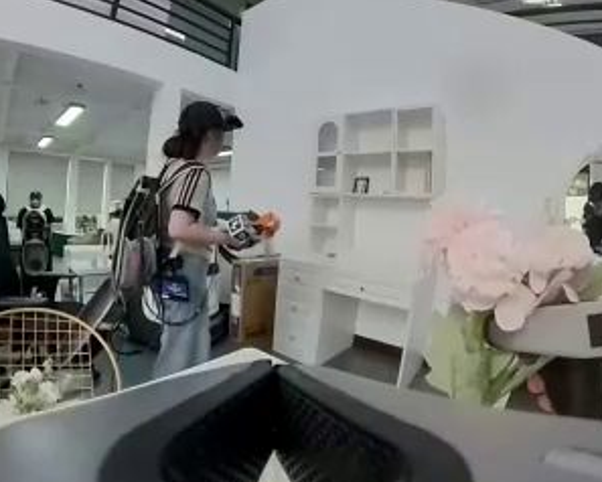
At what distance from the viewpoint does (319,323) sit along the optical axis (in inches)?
84.28

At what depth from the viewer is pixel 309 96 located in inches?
113.35

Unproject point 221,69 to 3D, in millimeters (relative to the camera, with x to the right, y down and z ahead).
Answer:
(-936, -2081, 3295)

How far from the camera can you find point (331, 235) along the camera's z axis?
271.5 cm

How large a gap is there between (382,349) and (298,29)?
10.953 feet

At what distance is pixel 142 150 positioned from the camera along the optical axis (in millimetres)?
5810

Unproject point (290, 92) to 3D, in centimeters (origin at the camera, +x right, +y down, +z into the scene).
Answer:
(-8.8, -157.3, 300.9)

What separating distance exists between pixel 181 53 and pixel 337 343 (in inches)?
130.60

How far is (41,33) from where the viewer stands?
1709mm

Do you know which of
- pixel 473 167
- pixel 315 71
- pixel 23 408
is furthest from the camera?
pixel 315 71

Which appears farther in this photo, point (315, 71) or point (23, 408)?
point (315, 71)

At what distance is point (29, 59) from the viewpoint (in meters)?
2.06

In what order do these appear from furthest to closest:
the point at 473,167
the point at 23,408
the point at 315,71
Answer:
the point at 315,71, the point at 473,167, the point at 23,408

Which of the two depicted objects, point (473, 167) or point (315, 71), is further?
point (315, 71)

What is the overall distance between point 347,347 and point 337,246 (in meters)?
0.89

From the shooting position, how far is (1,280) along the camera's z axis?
3.832 feet

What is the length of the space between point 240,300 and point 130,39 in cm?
273.5

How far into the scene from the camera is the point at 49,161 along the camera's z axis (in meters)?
5.16

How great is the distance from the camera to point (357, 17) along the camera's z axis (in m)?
2.51

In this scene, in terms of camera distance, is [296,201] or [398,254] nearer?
[398,254]

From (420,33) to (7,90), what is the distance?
4673 millimetres

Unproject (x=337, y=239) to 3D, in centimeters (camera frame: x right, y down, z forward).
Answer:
(30.4, -0.7, 254.5)

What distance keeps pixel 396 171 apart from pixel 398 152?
0.464 feet
